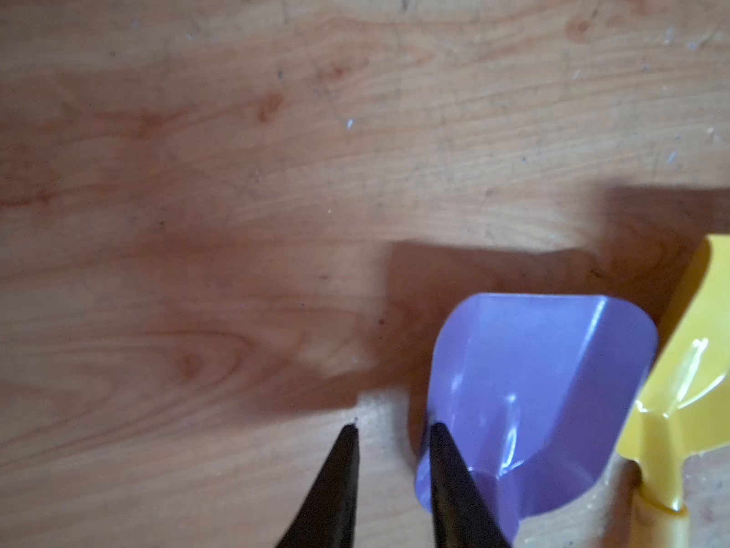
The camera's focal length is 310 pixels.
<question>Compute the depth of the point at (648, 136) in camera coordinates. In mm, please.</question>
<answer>95</answer>
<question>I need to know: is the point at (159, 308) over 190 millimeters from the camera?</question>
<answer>no</answer>
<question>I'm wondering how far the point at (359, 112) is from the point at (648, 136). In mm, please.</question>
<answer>99</answer>
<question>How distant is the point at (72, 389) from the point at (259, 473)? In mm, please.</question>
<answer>63</answer>
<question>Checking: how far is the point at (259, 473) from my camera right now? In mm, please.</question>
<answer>114</answer>
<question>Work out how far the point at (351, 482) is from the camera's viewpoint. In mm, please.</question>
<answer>98</answer>
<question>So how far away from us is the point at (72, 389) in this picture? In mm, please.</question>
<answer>104</answer>
